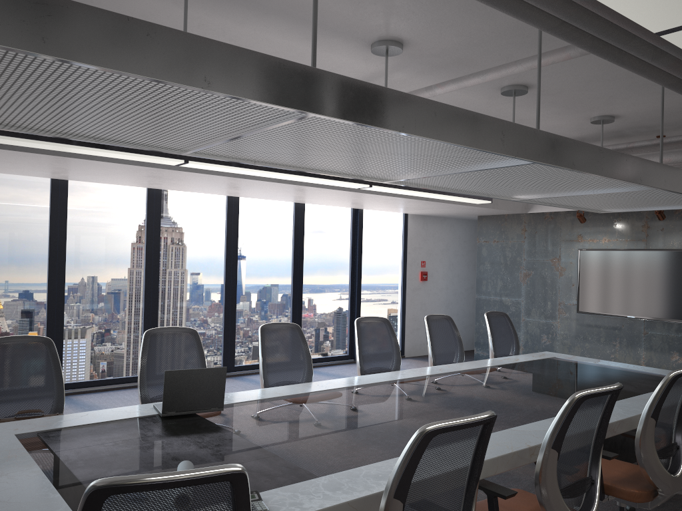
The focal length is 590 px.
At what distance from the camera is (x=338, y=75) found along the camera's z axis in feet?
8.31

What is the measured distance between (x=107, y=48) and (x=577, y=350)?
8.38 metres

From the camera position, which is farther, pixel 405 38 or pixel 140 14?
pixel 405 38

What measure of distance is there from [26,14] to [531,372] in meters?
4.66

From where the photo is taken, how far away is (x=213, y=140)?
3.16 meters

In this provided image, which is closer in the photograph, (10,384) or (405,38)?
(10,384)

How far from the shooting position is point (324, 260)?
31.1ft

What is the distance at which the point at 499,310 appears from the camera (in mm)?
9934

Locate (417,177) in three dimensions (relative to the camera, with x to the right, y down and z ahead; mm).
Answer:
(550, -559, 4221)

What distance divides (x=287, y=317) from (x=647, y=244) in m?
5.22

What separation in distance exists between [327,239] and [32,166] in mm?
4658

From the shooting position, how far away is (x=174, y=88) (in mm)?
2217

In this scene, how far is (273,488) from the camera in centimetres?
242

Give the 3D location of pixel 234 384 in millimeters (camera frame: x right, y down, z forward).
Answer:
(-1410, 1719, 7839)

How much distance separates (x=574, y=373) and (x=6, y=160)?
5.52 m

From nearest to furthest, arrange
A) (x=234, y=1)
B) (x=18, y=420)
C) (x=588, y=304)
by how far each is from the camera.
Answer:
1. (x=18, y=420)
2. (x=234, y=1)
3. (x=588, y=304)

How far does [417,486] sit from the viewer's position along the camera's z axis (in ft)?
6.97

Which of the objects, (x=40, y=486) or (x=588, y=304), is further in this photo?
(x=588, y=304)

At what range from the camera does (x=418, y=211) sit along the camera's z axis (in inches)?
389

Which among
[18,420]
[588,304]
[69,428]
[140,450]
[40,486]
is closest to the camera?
[40,486]

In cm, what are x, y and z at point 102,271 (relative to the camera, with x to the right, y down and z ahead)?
(-296, 20, 734)

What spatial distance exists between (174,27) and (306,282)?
213 inches

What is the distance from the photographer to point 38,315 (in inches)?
271
